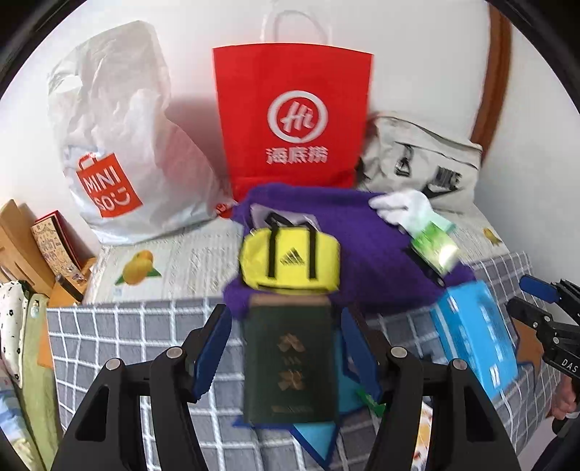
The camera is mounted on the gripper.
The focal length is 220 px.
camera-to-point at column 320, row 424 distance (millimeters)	136
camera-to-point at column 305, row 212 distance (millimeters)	365
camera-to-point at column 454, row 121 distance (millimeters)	420
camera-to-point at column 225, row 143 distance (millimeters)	307
